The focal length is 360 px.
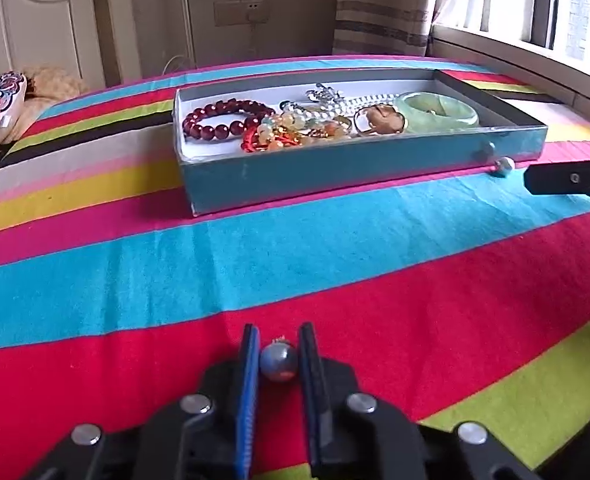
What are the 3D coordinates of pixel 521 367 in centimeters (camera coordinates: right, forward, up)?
(9.2, 11.8, -5.1)

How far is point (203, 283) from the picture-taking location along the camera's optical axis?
6.24 inches

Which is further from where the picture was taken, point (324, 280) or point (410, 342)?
point (324, 280)

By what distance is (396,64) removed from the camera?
53.9 centimetres

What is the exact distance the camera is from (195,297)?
15.2cm

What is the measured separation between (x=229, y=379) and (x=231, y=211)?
0.12 m

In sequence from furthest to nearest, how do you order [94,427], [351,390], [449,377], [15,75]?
1. [15,75]
2. [449,377]
3. [351,390]
4. [94,427]

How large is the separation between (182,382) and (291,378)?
0.04 meters

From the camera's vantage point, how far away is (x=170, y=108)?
359 mm

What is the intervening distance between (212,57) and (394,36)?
0.60m

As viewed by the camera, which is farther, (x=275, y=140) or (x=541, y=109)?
(x=541, y=109)

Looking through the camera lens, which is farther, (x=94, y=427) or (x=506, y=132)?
(x=506, y=132)

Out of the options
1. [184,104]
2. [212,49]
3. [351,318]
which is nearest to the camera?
[351,318]

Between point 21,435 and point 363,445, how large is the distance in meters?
0.12

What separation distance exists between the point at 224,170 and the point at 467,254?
13.3 cm

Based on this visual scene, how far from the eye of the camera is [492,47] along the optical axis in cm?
58.3

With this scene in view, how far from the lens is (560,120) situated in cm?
37.2

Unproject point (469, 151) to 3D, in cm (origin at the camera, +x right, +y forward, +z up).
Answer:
(12.4, 22.9, 6.2)

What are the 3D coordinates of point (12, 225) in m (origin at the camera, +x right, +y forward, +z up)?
(-0.202, 0.200, 0.012)

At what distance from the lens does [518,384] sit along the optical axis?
113 millimetres

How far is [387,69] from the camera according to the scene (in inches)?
13.95

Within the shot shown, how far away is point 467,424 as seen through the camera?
0.218ft
